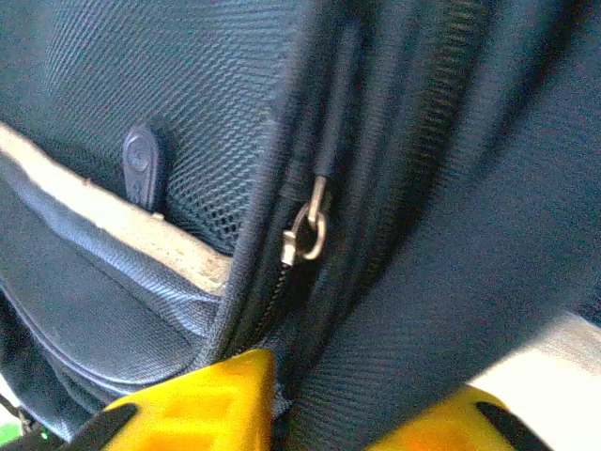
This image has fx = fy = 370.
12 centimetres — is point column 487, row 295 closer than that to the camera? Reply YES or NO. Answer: YES
